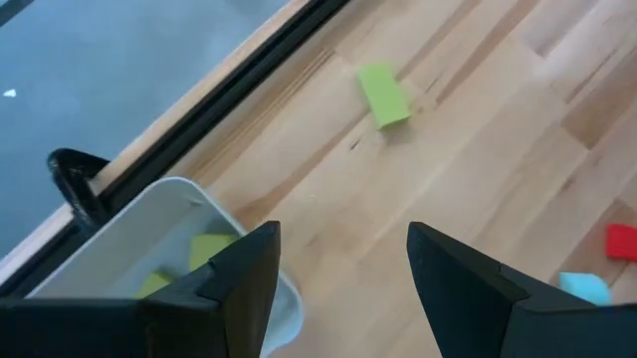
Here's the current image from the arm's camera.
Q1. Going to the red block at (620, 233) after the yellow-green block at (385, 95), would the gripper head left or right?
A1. right

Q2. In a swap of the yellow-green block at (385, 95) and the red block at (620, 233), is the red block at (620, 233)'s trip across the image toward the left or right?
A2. left

